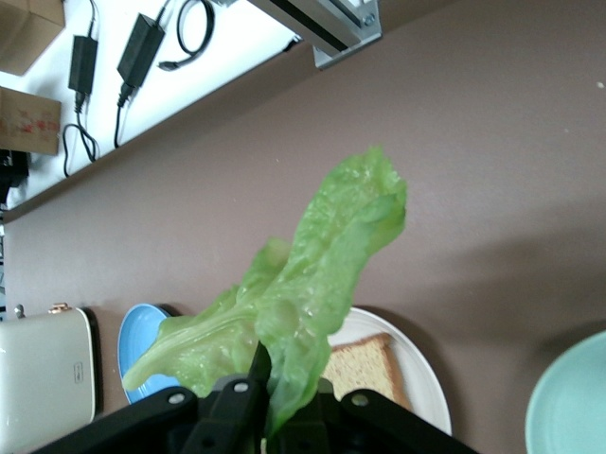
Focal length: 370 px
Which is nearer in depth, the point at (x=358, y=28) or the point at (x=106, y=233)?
the point at (x=358, y=28)

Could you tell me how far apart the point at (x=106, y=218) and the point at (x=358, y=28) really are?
579mm

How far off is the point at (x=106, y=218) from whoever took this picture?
700mm

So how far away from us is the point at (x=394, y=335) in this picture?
340mm

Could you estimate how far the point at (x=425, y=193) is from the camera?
340mm

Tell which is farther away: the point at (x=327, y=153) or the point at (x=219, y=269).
the point at (x=219, y=269)

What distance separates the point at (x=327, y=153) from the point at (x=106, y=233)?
511mm

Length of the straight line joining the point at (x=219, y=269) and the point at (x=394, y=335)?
269mm

